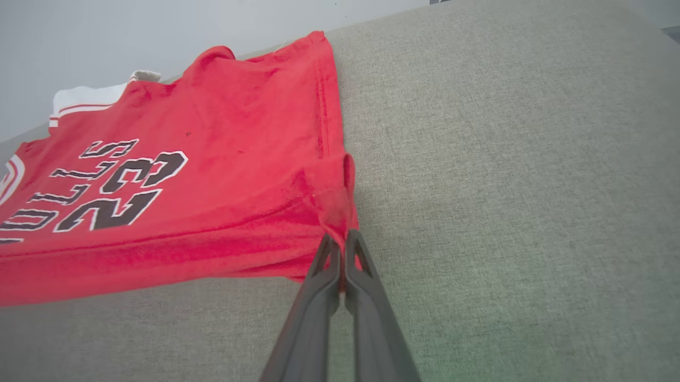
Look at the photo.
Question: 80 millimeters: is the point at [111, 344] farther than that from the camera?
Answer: yes

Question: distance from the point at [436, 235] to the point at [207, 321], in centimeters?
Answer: 15.2 centimeters

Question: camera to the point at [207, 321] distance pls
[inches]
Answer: 6.4 inches

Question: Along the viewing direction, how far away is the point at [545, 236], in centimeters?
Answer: 14.4 centimeters

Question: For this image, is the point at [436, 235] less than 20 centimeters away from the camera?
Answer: yes

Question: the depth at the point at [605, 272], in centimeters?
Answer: 13.0 centimeters

